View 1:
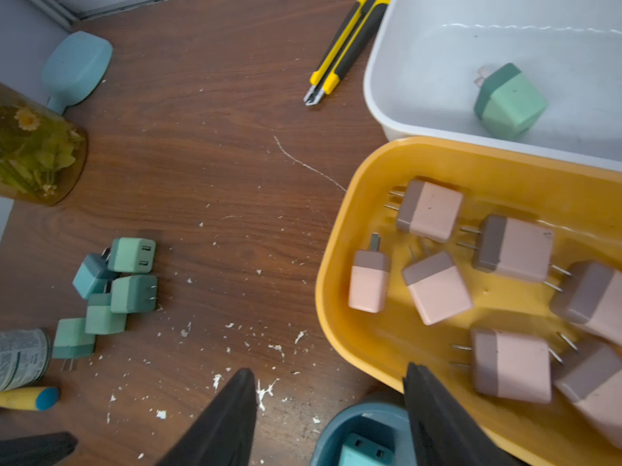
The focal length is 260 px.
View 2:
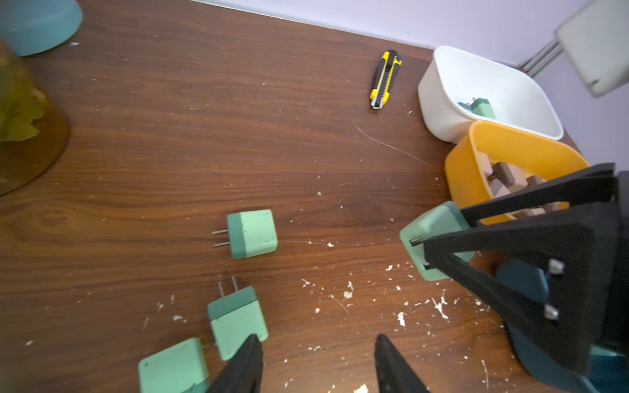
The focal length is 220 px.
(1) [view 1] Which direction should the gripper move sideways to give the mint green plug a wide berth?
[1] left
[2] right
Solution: [1]
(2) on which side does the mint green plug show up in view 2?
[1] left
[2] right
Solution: [1]
